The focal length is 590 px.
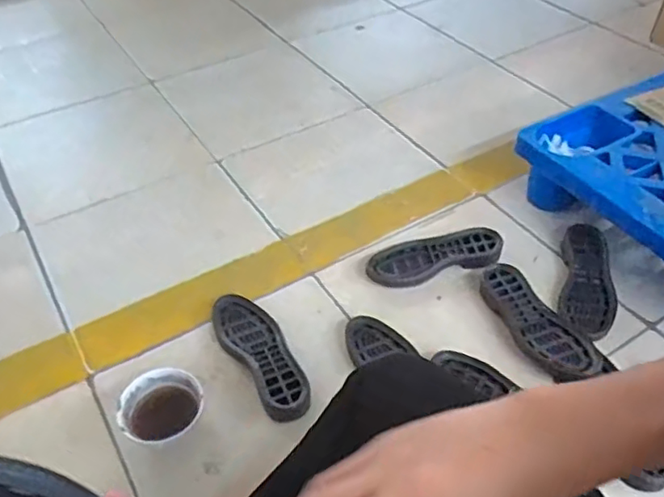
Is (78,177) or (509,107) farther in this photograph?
(509,107)

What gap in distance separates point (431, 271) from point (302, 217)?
0.954ft

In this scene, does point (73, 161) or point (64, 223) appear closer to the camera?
point (64, 223)

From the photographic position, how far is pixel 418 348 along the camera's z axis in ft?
3.03

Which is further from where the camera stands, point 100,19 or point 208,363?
point 100,19

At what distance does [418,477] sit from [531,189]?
42.23 inches

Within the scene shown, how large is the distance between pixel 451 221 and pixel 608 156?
0.30 metres

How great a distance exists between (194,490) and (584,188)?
0.79 m

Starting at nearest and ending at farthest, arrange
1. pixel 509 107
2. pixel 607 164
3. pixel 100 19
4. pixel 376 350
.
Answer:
pixel 376 350
pixel 607 164
pixel 509 107
pixel 100 19

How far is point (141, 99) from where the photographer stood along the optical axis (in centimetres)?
147.4

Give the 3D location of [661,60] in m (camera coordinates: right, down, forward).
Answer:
(0.846, -0.483, 1.522)

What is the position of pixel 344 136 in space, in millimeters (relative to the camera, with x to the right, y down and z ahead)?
(27, -245, 1298)

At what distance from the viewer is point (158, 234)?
1151mm

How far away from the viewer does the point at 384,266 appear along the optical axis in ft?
3.45

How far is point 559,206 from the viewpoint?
1.20 meters

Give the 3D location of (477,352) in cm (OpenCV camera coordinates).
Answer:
(22.6, 16.1, 91.9)

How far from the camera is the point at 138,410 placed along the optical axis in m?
0.83

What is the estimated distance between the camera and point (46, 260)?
1082 mm

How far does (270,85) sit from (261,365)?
0.87m

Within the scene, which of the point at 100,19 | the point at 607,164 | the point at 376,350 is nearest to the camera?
the point at 376,350

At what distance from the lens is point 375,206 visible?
1.15 meters

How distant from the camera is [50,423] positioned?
2.807ft

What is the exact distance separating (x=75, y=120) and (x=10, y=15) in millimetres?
731
